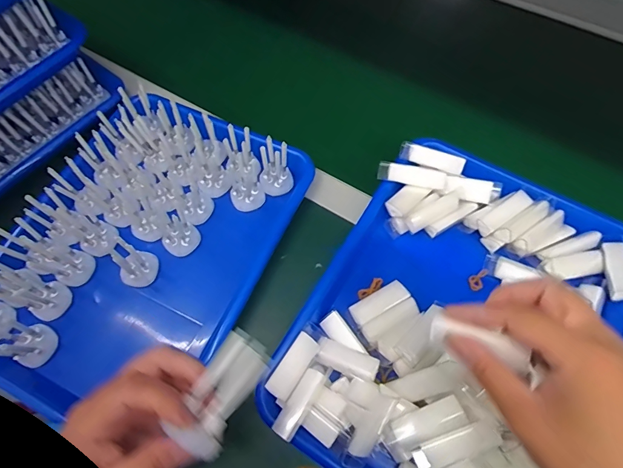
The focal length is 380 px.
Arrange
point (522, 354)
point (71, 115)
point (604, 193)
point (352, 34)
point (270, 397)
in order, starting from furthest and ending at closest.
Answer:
point (604, 193), point (352, 34), point (71, 115), point (270, 397), point (522, 354)

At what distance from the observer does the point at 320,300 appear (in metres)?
0.35

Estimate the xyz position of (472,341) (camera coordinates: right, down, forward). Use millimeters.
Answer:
(94, 64, 231)

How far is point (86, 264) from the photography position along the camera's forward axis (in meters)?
0.36

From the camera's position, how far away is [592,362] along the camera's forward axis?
0.617ft

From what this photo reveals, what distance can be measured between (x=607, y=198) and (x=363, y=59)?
1.61m

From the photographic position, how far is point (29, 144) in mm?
408

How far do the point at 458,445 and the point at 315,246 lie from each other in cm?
21.6

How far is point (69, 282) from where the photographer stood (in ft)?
1.16

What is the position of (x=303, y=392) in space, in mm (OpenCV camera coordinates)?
(-7, 125, 299)

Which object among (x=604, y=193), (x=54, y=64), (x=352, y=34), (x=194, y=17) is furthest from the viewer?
(x=604, y=193)

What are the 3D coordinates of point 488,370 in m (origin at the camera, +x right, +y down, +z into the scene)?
(0.097, 0.075, 0.217)

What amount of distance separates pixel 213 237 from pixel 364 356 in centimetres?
19.1

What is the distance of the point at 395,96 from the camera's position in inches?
42.88

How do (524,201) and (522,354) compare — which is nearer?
(522,354)

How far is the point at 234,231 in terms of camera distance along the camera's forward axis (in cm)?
40.1

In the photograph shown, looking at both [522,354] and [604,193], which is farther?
[604,193]

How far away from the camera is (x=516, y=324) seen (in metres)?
0.21

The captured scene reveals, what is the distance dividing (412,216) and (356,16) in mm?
736

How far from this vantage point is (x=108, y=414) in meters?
0.18

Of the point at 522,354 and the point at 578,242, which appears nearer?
the point at 522,354

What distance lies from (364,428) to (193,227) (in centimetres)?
24.1

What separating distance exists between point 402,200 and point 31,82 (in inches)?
15.46
